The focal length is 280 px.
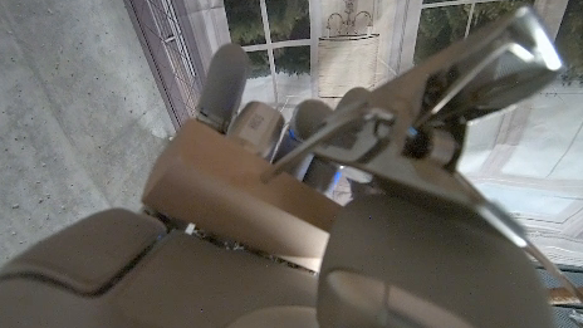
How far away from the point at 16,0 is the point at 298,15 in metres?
0.471

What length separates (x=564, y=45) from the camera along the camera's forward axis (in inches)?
19.02

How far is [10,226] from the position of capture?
0.417 meters

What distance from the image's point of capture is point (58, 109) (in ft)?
1.667

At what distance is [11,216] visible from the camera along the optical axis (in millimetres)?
421

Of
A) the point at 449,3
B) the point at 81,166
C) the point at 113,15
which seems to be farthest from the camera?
the point at 113,15

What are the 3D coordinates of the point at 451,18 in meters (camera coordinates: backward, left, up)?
(-0.509, -0.262, 0.220)

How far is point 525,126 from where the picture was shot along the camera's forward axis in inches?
20.83

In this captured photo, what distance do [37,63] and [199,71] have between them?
0.956 ft

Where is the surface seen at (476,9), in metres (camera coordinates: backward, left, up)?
(-0.497, -0.294, 0.226)

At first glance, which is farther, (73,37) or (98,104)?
(98,104)

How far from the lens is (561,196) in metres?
0.613

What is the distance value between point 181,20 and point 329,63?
311 millimetres

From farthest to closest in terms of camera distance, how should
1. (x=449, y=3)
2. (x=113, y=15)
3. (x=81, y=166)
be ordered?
(x=113, y=15) → (x=81, y=166) → (x=449, y=3)

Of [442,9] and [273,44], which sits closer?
[442,9]

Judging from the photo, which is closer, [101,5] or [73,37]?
[73,37]

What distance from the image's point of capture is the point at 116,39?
0.658m

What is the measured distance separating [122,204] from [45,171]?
222mm

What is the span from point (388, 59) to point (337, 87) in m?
0.104

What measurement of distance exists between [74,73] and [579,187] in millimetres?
1015

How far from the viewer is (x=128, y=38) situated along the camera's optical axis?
27.68 inches

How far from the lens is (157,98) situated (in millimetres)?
829

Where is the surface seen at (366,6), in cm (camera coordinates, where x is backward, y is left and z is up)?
(-51.9, -12.6, 24.8)
